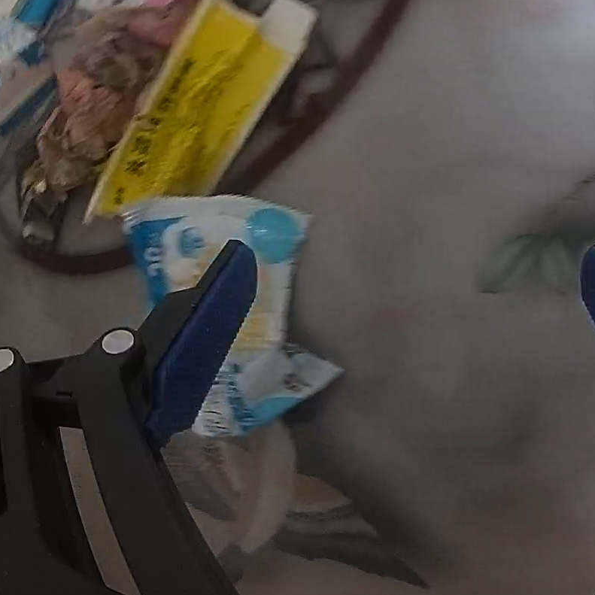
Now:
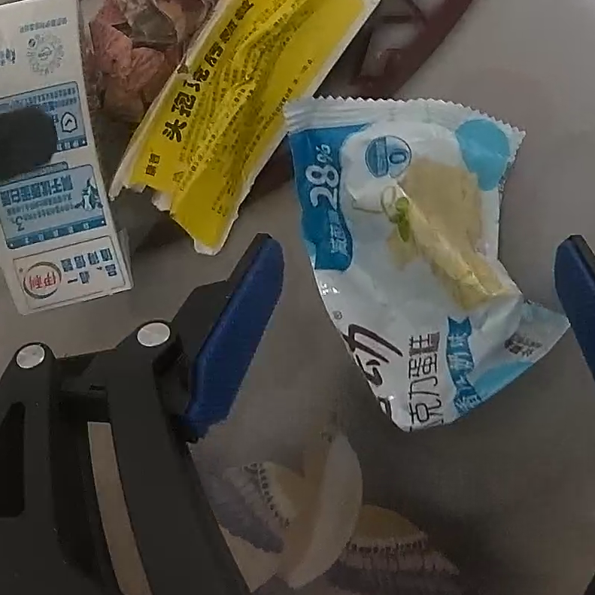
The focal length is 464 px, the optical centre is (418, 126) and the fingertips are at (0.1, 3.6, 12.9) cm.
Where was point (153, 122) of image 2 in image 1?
[117, 161]
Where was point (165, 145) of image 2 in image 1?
[128, 180]
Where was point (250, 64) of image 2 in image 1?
[193, 111]
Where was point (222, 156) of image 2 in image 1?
[174, 187]
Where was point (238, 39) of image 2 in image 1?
[184, 91]
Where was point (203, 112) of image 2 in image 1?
[157, 152]
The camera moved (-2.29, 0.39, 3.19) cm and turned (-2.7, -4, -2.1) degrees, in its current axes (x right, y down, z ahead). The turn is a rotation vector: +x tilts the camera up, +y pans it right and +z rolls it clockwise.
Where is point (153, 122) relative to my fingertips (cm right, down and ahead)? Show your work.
In image 1: (117, 161)
Lens distortion: too large to triangulate
Depth by eye ≈ 14.0 cm
Right of the camera ≈ -9.1 cm
Down from the camera ≈ -0.1 cm
From the fingertips = (right, down, depth) − fingertips = (-9.1, -0.1, 14.0) − (0.1, 3.6, 12.9) = (-9.2, -3.7, 1.1) cm
If I closed now, would that point be between the fingertips? no
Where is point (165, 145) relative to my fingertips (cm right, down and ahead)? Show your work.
In image 1: (128, 180)
Lens distortion: too large to triangulate
Depth by eye ≈ 14.3 cm
Right of the camera ≈ -8.7 cm
Down from the camera ≈ 0.7 cm
From the fingertips = (right, down, depth) − fingertips = (-8.7, 0.7, 14.3) − (0.1, 3.6, 12.9) = (-8.8, -2.9, 1.4) cm
If I closed now, would that point be between the fingertips? no
